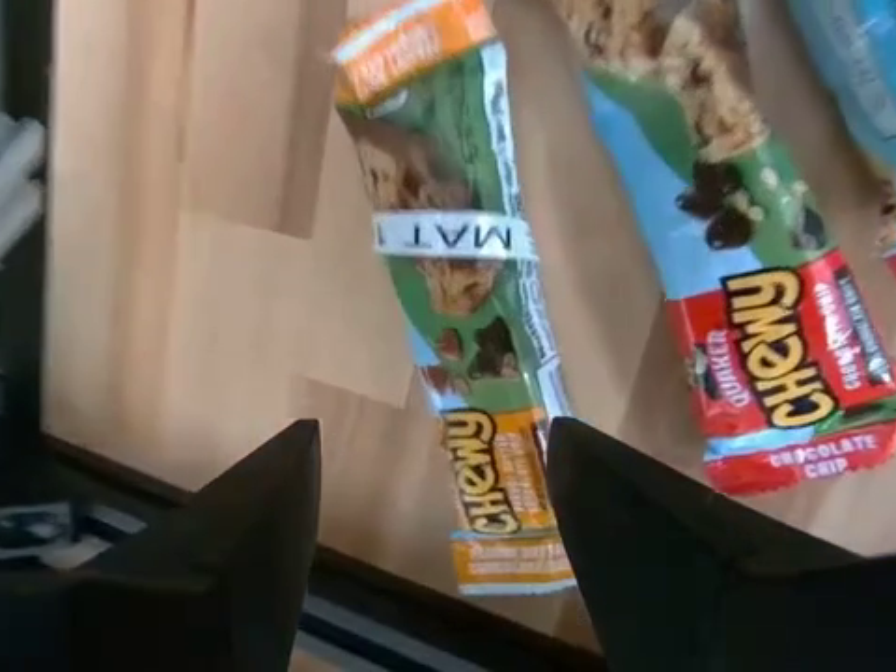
Report the wrapper at pixel [419, 56]'s offset above or below the gripper's aim line in the gripper frame. [centimetres] Number only. Use signs: + is up.
=> 6.6
Along the approach direction, how far must the gripper still advance to reach the wrapper at pixel [419, 56]? [centimetres] Number only.
=> 3.9
